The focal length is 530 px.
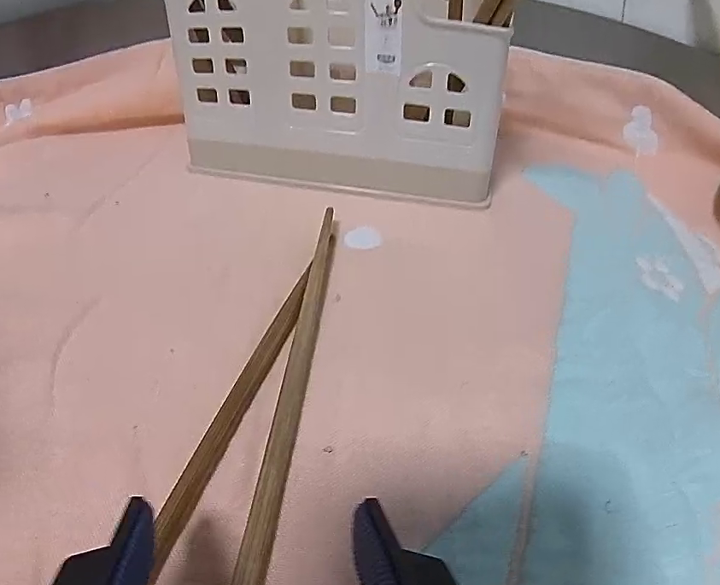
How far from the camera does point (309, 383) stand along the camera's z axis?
0.185 metres

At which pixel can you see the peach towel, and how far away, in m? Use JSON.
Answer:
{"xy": [47, 312], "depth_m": 0.207}

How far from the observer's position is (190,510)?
140 millimetres

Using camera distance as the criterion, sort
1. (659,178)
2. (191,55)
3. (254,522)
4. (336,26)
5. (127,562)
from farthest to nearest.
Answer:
(659,178) > (191,55) > (336,26) > (254,522) > (127,562)

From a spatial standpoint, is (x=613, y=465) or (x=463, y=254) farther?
(x=463, y=254)

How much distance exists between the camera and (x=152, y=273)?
23.3 cm

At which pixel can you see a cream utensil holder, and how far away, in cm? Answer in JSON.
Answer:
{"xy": [337, 81], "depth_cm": 26.8}

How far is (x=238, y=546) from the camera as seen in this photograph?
5.21 inches

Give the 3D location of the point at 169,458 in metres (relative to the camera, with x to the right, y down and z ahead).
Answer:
(-0.060, 0.053, 0.154)

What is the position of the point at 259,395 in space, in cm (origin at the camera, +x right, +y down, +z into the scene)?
(-3.5, 3.6, 17.8)

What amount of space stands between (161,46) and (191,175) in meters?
0.150

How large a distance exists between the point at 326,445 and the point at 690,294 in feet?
0.757

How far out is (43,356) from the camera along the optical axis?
185 mm

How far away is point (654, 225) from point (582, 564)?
26.4 cm

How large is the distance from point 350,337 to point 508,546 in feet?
0.327

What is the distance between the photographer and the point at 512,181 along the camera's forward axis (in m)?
0.340

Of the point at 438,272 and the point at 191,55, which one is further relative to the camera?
the point at 191,55

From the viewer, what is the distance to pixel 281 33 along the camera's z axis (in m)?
0.256

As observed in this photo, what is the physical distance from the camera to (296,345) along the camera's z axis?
0.198 metres
